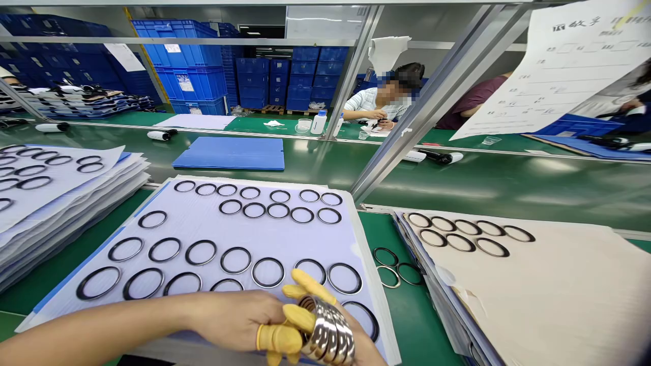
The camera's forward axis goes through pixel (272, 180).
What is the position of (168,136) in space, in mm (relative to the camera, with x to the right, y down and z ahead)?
(-622, -348, 966)

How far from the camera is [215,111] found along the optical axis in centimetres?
147.9

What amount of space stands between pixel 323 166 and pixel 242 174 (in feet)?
2.885

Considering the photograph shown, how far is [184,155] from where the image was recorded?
77.6 centimetres

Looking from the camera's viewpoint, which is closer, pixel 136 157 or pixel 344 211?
pixel 344 211

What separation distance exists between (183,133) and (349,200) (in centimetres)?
111.0

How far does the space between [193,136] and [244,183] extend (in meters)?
0.827

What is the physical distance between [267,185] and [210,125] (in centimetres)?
99.2

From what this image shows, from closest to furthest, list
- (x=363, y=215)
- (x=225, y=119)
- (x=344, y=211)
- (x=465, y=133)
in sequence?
(x=465, y=133) → (x=344, y=211) → (x=363, y=215) → (x=225, y=119)

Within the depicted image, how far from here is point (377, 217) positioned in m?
0.497

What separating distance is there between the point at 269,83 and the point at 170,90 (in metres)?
3.385

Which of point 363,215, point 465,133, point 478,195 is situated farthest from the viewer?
point 478,195

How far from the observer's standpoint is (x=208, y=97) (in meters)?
1.381

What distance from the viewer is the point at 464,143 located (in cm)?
112.6

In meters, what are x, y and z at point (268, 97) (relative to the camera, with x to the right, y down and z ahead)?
(-0.081, -2.753, 4.043)

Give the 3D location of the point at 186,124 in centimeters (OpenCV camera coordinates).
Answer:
(-63.6, -54.7, 119.5)

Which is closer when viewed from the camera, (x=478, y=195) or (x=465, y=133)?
(x=465, y=133)

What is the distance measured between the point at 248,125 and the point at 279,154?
1.956 ft

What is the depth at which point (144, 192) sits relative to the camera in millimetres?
590

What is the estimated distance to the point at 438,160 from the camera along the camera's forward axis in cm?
83.8

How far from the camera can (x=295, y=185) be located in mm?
459

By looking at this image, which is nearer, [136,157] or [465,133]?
[465,133]

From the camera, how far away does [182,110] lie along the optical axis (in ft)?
4.927
